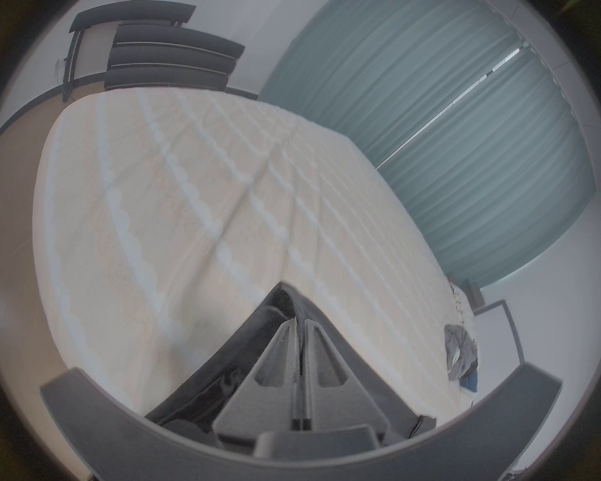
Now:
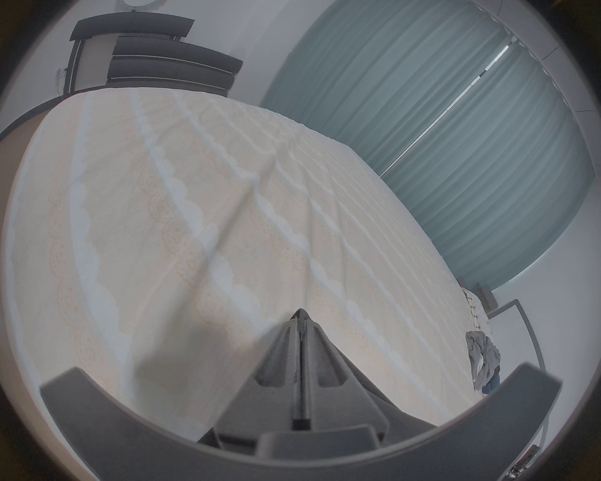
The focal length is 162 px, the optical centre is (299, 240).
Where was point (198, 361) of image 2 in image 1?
[208, 308]
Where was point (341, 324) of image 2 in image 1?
[308, 294]
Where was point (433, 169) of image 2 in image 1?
[431, 164]
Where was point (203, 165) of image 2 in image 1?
[209, 170]
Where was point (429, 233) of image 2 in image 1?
[422, 226]
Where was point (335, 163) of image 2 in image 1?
[328, 157]
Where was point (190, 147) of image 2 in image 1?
[197, 153]
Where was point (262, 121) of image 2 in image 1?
[260, 118]
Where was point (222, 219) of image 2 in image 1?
[225, 215]
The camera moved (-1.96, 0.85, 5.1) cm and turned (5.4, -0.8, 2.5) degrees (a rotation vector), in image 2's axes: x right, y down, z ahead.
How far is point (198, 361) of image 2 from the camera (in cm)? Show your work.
Match in image 1: (208, 308)
Lens distortion: too large to triangulate
Estimated depth ~ 6.3 cm
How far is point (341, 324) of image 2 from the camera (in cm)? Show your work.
Match in image 1: (308, 294)
Lens distortion: too large to triangulate
Estimated depth ~ 13.0 cm
